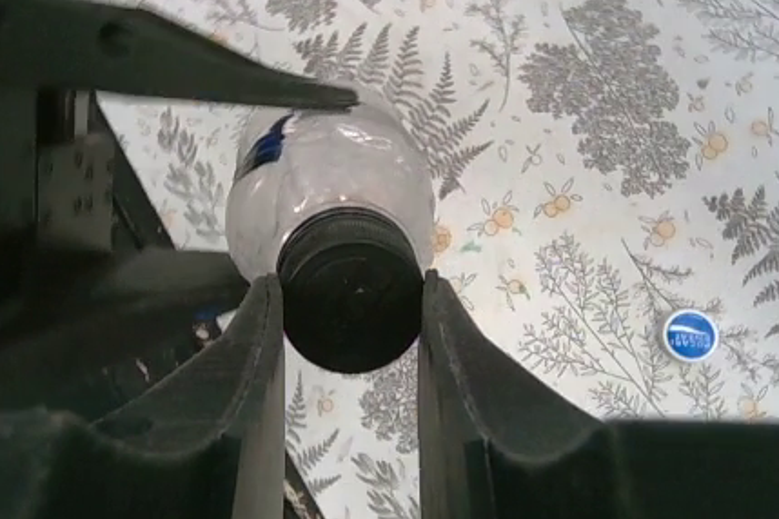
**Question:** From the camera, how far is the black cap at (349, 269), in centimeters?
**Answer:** 14.1 centimeters

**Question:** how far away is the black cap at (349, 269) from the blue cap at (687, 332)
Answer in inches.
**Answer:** 12.3 inches

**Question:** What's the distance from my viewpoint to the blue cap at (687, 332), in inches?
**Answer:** 15.4 inches

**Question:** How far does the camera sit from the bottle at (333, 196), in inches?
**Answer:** 6.2 inches

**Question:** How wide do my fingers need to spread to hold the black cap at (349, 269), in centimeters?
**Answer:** 2.8 centimeters

